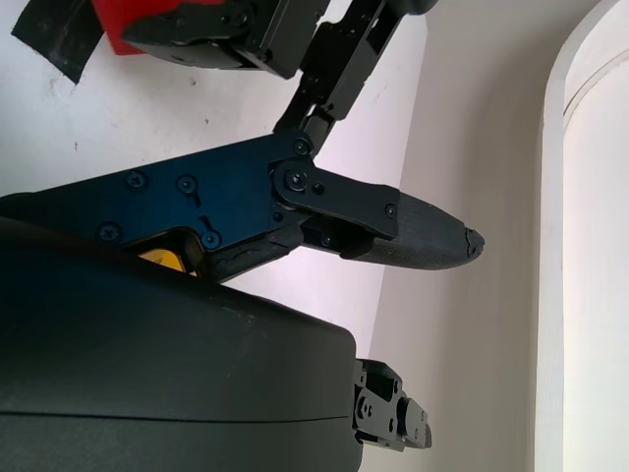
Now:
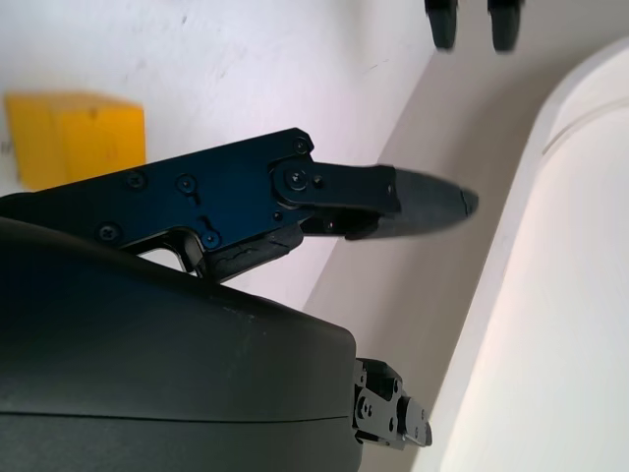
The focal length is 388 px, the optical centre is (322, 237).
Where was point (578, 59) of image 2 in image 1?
[565, 30]
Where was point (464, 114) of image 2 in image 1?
[467, 114]
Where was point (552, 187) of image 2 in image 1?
[578, 161]
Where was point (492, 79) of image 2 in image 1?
[485, 72]
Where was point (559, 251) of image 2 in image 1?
[607, 224]
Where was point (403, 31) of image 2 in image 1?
[392, 55]
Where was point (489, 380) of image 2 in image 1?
[578, 378]
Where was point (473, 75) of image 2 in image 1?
[465, 74]
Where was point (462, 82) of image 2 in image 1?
[457, 84]
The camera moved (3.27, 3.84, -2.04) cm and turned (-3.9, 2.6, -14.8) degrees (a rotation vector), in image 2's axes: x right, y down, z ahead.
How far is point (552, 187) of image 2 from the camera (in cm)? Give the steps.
Match in image 1: (578, 161)
Lens distortion: small
With the camera's turn undone = (578, 161) rotated by (3.9, -2.6, 14.8) degrees = (570, 201)
Shift in x = 570 - 552 = 18 px
Pixels from centre = 570 - 322 = 248 px
Depth = (focal length · move right - pixels from centre · move ahead) / shift = (388 · 3.27 - 248 · (-2.04)) / 18 = (1268.76 - (-505.92)) / 18 = 1774.68 / 18 = 98.6 cm
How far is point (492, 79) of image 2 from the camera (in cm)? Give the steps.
Match in image 1: (485, 72)
Lens distortion: small
With the camera's turn undone = (485, 72) rotated by (3.9, -2.6, 14.8) degrees = (509, 90)
Shift in x = 509 - 492 = 17 px
Pixels from centre = 509 - 322 = 187 px
Depth = (focal length · move right - pixels from centre · move ahead) / shift = (388 · 3.27 - 187 · (-2.04)) / 17 = (1268.76 - (-381.48)) / 17 = 1650.24 / 17 = 97.1 cm
